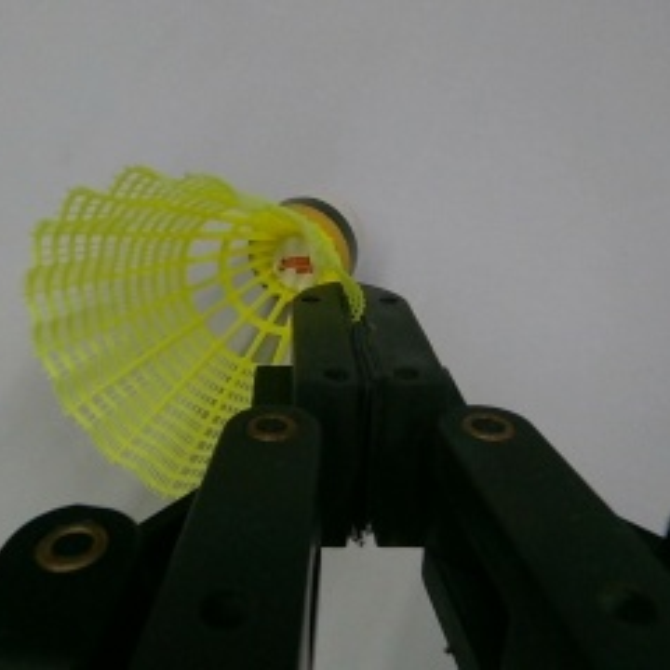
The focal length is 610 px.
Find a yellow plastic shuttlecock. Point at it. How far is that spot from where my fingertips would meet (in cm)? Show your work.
Where the fingertips would meet: at (358, 345), depth ≈ 11.2 cm
Yellow plastic shuttlecock: at (174, 261), depth ≈ 15.1 cm
Ahead = object depth − fingertip depth = 15.1 − 11.2 = 3.9 cm
Right of the fingertips ≈ -4.2 cm
Down from the fingertips ≈ -2.0 cm
Distance = √(ahead² + right² + down²) = √(3.9² + (-4.2)² + (-2.0)²) = 6.1 cm
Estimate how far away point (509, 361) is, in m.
0.16
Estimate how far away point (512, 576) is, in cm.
5.7
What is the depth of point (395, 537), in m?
0.09
